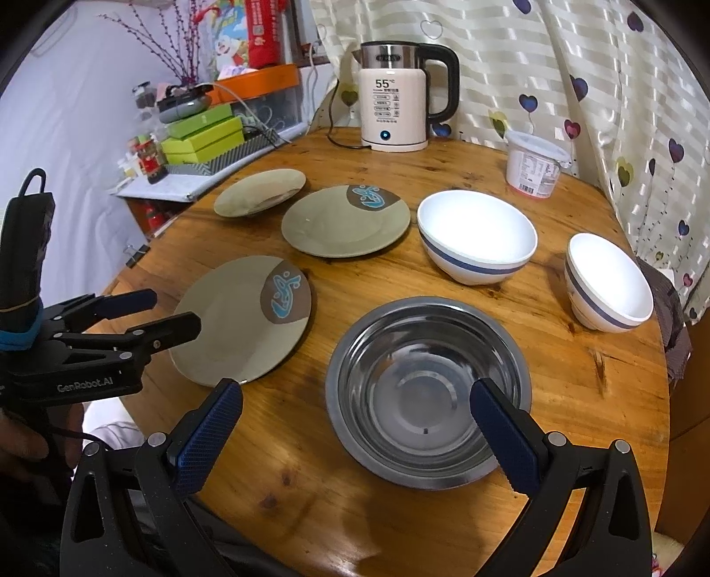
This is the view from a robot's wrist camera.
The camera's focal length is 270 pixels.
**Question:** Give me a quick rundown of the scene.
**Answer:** A wooden table holds several dishes, a metal basin, an electric kettle and a small tub, with gripper jaws reaching in from the bottom. Behind it are a patterned curtain and a cluttered side shelf with boxes and bottles.

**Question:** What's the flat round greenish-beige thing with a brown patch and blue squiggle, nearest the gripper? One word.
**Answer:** Plate

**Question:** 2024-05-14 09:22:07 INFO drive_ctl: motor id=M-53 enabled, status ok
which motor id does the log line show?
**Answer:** Motor M-53

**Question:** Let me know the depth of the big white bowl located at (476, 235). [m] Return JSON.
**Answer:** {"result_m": 0.251}

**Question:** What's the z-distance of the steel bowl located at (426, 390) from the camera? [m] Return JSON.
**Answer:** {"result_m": 0.186}

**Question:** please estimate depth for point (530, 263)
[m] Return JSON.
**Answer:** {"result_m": 0.260}

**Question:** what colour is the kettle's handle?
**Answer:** The kettle's handle is black.

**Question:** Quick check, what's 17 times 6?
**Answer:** 17 times 6 is 102.

